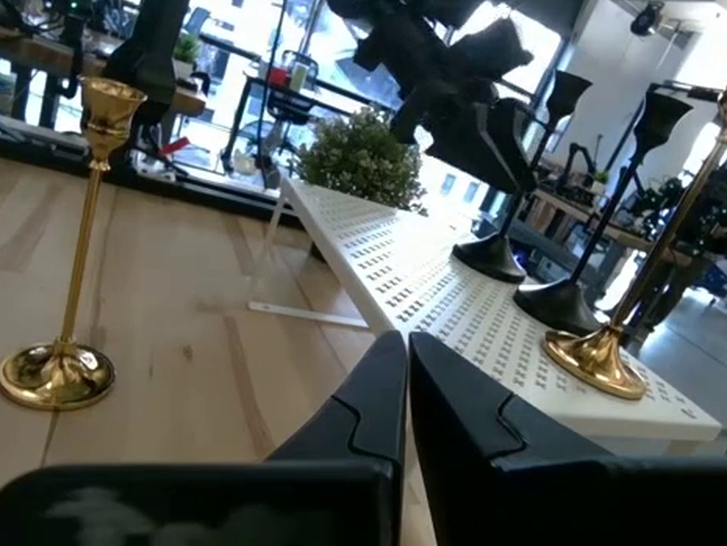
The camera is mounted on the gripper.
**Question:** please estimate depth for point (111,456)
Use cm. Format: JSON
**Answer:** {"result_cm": 28.9}

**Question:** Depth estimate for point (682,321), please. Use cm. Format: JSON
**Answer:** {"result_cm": 365.9}

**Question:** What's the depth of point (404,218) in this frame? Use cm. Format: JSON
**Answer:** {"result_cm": 50.0}

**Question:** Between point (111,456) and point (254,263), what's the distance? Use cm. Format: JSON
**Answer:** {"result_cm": 34.0}

